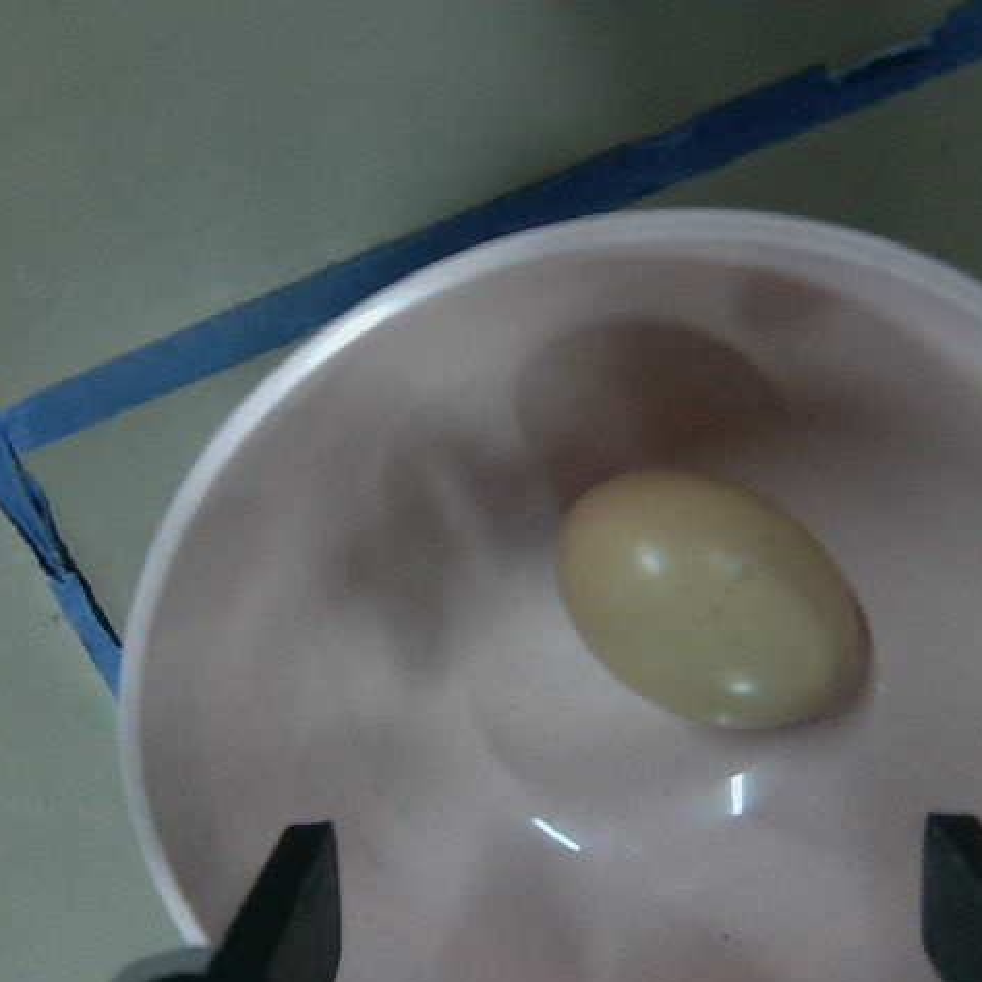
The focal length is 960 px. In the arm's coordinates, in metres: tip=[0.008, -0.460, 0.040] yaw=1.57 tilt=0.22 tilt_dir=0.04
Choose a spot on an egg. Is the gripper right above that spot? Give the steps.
Egg: pixel (711, 601)
Going straight down, the gripper lands at: (606, 716)
Error right in the picture ≈ 0.015 m
Error up in the picture ≈ 0.038 m
Picture right, in the arm's axes = (cos(yaw), sin(yaw)) = (cos(1.57), sin(1.57)) = (0.001, 1.000)
Picture up, in the arm's axes = (-sin(yaw), cos(yaw)) = (-1.000, 0.001)
Move = error right × picture right + error up × picture up = 0.015 × (0.001, 1.000) + 0.038 × (-1.000, 0.001) = (-0.038, 0.015) m
New position = tip + move = (0.008, -0.460) + (-0.038, 0.015) = (-0.030, -0.445) m
Length of the move = √((-0.038)² + 0.015²) = 0.041 m
Lined up (within 0.02 m)? 0.041 ≥ 0.02, so no
